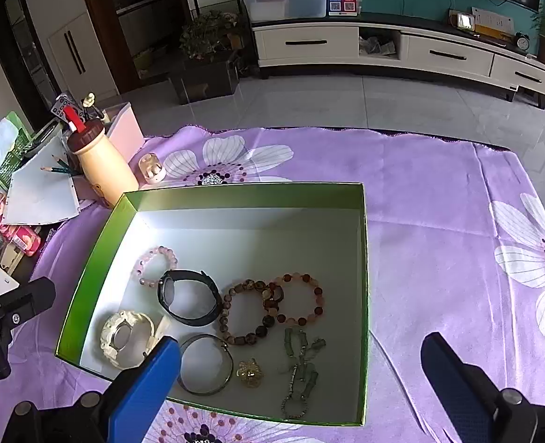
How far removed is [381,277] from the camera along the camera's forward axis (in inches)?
10.71

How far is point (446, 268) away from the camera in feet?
0.863

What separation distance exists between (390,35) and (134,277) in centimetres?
180.4

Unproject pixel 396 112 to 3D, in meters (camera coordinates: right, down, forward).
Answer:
(0.601, -0.567, 1.286)

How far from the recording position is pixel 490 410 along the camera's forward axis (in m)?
0.047

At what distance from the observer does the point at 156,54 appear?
270.0 centimetres

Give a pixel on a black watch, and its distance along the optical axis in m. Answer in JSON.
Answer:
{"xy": [189, 298], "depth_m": 0.294}

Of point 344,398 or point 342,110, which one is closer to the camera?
point 344,398

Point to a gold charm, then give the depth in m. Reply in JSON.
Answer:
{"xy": [251, 373], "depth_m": 0.226}

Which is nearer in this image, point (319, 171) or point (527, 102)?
point (319, 171)

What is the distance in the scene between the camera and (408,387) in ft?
0.650

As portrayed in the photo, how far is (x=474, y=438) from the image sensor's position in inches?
1.90

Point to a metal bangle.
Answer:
[206, 365]

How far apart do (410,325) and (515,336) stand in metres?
0.121

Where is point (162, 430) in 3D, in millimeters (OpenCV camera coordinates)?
(-111, 191, 206)

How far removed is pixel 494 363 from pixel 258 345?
23.0 centimetres

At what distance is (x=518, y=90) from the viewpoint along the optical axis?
1.342m

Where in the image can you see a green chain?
(300, 372)

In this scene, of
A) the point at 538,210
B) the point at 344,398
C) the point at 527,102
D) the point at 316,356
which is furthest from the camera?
the point at 527,102

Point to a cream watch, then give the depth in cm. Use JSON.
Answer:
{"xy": [127, 339], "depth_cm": 25.9}

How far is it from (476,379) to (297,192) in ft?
0.773

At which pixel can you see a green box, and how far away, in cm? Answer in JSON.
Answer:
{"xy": [91, 259], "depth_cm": 26.4}

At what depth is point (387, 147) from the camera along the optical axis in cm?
40.4
